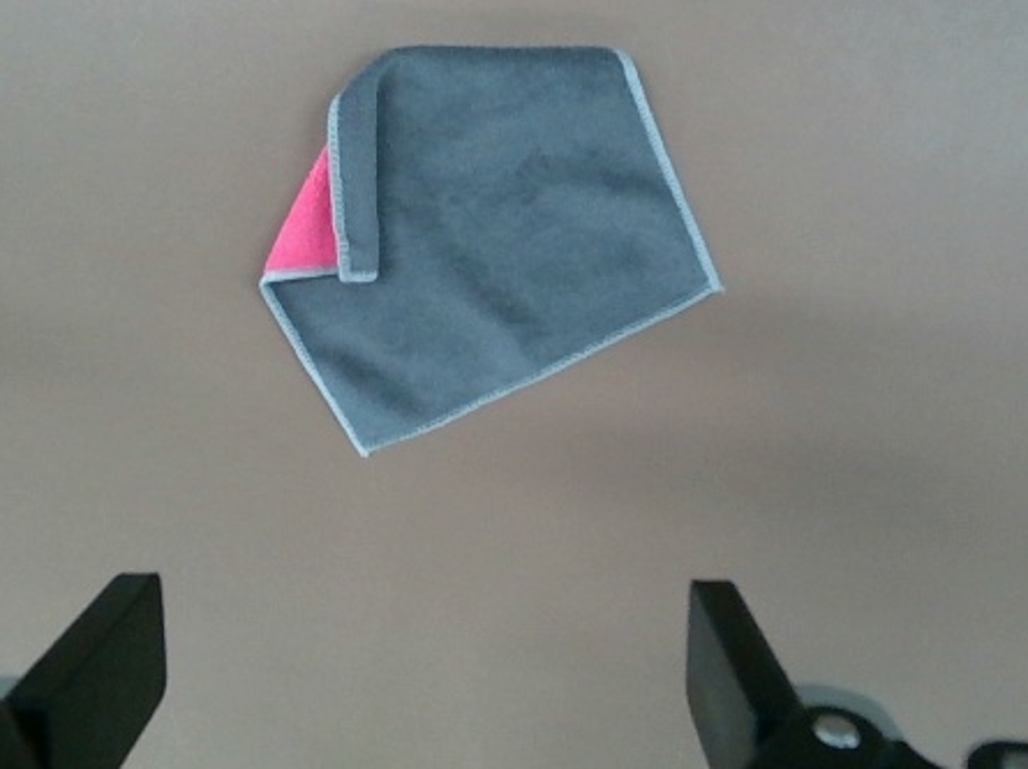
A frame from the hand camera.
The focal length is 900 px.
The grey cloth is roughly 24 cm across.
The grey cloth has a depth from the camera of 51 cm.
